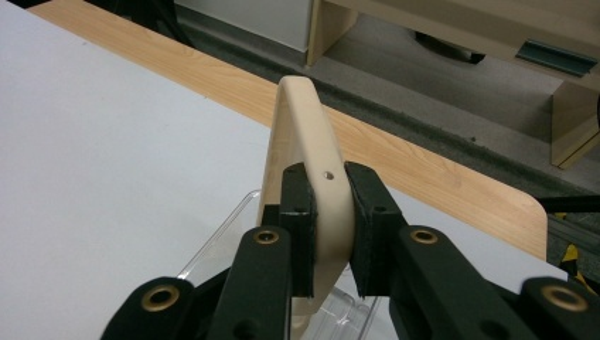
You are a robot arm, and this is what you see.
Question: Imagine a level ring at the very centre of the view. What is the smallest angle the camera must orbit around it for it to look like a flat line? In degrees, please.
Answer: 50

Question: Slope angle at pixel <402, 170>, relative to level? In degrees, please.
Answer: 1

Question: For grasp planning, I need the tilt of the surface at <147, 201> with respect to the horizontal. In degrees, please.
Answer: 0

